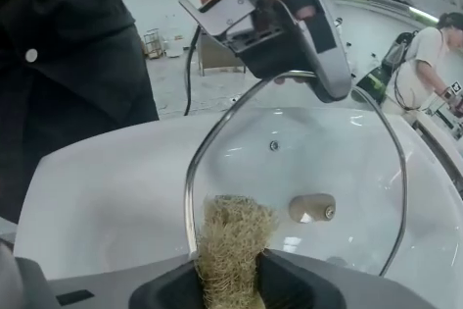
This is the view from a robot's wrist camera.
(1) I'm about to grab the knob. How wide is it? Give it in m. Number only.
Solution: 0.035
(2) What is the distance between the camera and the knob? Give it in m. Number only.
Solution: 0.166
